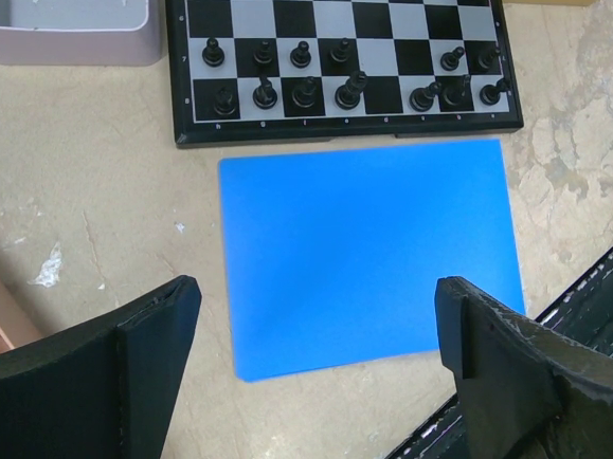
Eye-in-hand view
Compared with the fingertips, the black pawn at (422, 96) sits off to the side by 6.8 cm to the right.
To grasp the blue square sheet at (357, 223), the jaws have to slide right.
For the fingertips to be even with the blue square sheet at (357, 223), the arm must advance 14.5 cm.
